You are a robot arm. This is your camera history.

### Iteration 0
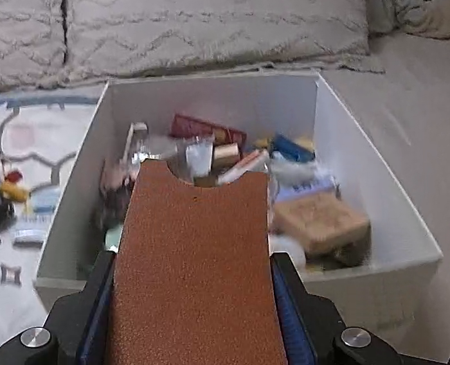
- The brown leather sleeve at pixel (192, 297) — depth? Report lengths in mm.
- around 99 millimetres
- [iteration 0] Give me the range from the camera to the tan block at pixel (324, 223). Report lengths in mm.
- around 328 millimetres
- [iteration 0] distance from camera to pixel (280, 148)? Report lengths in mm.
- around 472 millimetres

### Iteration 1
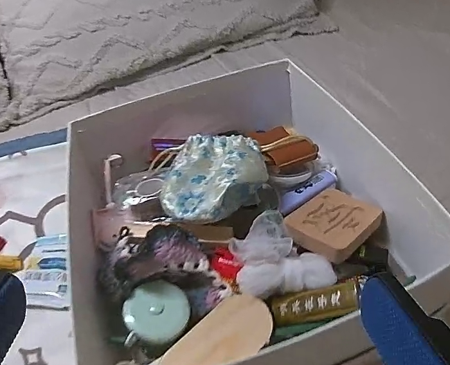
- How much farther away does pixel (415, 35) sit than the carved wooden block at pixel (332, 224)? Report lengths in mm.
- around 363 millimetres
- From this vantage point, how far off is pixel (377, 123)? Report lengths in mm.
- around 513 millimetres
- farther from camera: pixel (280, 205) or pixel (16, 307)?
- pixel (280, 205)
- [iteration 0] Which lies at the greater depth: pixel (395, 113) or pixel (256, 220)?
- pixel (395, 113)
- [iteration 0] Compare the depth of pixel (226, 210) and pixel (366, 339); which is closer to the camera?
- pixel (366, 339)
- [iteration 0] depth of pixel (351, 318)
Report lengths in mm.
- around 247 millimetres
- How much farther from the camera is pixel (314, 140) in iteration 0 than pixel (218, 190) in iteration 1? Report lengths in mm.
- 193 millimetres
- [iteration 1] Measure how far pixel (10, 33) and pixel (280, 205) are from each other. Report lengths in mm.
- around 656 millimetres
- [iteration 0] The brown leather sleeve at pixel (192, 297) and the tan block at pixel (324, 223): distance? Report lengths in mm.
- around 247 millimetres
